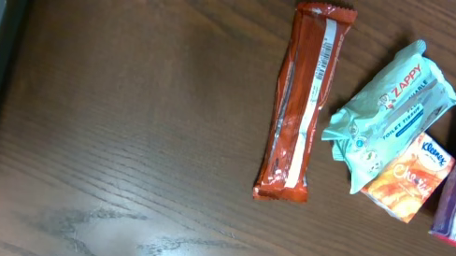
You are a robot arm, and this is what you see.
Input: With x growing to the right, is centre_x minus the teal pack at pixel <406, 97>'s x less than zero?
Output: Yes
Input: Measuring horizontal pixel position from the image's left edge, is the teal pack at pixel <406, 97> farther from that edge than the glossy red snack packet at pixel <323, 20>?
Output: Yes
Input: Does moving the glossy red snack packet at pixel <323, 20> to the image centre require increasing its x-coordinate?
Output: No
